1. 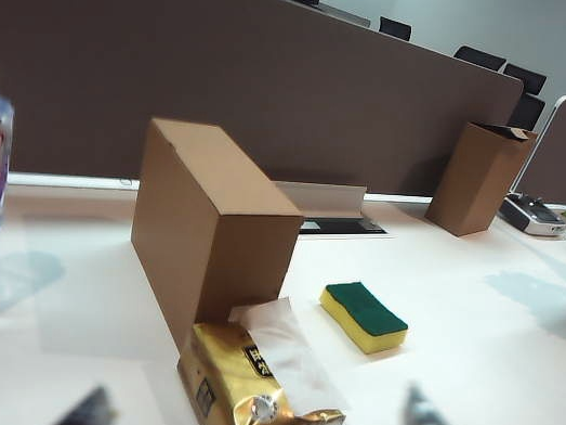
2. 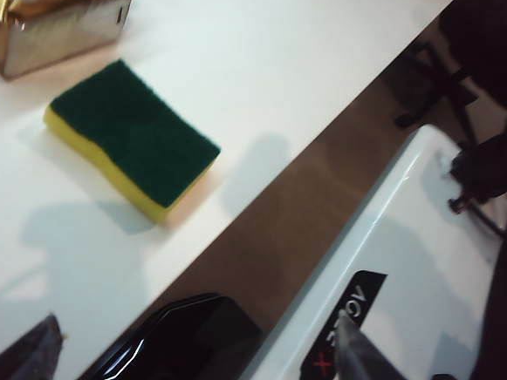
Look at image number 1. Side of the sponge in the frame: right.
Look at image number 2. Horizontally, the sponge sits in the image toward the left.
